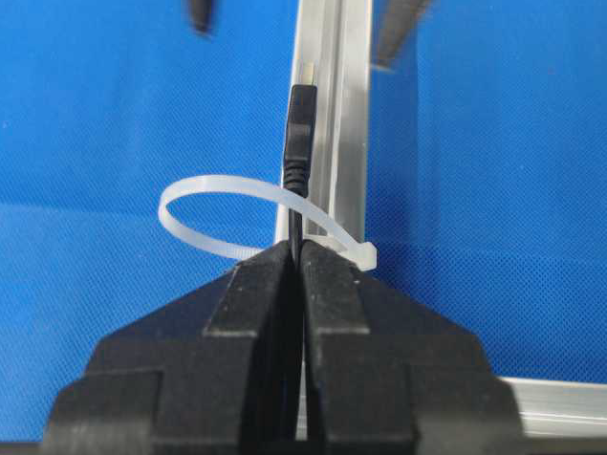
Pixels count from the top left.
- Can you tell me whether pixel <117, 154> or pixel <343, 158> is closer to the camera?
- Pixel <343, 158>
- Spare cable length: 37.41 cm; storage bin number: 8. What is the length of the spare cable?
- The spare cable is 37.41 cm long.
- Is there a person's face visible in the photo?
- No
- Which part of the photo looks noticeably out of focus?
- The dark shapes at the top
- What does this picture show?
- A dark tool with a slim black shaft reaches over silvery metal bars and a curved white strand on a blue textured surface.
